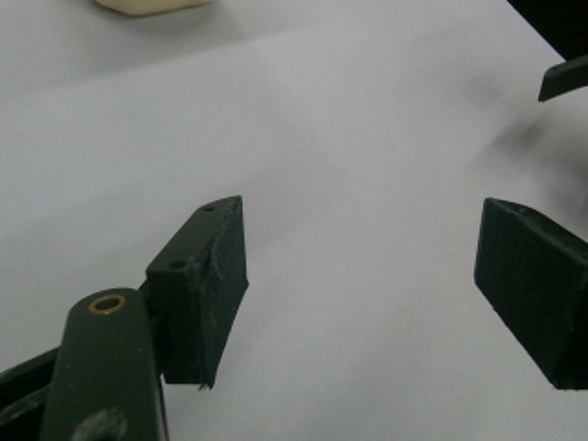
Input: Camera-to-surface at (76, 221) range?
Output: around 0.153 m
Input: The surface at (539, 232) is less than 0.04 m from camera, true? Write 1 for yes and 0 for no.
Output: 0
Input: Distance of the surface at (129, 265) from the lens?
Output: around 0.153 m
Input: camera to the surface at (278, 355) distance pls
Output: around 0.160 m
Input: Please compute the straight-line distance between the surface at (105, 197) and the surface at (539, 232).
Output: around 0.150 m
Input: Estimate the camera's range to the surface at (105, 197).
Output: around 0.161 m
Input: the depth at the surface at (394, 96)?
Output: around 0.273 m
